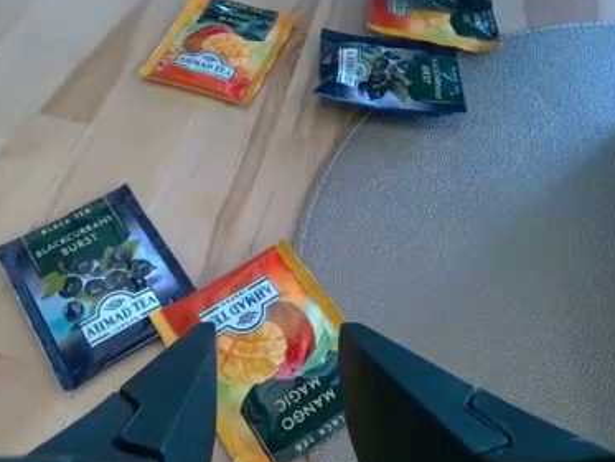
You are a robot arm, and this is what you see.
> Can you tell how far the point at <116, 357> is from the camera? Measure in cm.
19.9 centimetres
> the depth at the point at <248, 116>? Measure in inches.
11.0 inches
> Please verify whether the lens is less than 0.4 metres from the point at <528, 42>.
Yes
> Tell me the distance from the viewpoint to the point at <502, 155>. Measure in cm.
27.6 centimetres
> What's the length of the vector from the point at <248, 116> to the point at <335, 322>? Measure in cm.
12.3 centimetres
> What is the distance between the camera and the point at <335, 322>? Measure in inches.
8.4 inches
